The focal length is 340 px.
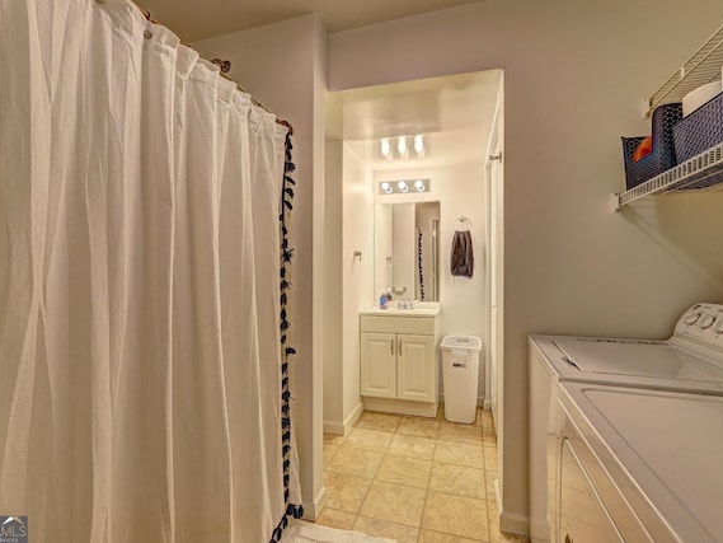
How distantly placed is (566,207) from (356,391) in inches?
85.8

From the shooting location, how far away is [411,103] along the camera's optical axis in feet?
6.72

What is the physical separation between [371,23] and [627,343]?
6.51 ft

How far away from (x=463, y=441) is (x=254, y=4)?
3035 millimetres

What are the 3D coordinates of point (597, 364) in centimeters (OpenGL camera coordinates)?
(80, -32, -117)

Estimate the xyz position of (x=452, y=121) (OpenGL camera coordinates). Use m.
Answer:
(0.62, 1.02, -2.32)

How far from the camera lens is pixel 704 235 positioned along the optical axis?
1.49 m

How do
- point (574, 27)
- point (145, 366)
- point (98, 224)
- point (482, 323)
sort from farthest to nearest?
point (482, 323)
point (574, 27)
point (145, 366)
point (98, 224)

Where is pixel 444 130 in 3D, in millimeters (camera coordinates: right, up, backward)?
(598, 1026, -2485)

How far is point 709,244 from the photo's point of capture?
1.49 metres

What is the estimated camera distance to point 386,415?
10.0 feet

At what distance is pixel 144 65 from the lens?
0.94 meters

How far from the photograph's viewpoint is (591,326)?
62.5 inches

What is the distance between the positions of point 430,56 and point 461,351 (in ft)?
7.18

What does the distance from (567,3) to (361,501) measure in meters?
2.70

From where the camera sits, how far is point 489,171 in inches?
115

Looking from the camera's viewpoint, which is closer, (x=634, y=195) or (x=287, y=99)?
(x=634, y=195)

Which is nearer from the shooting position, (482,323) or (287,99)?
(287,99)

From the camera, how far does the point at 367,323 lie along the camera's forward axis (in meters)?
3.06

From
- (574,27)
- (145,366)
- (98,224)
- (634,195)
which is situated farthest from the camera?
(574,27)

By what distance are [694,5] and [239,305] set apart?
2.30 meters

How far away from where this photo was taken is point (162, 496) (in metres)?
0.90
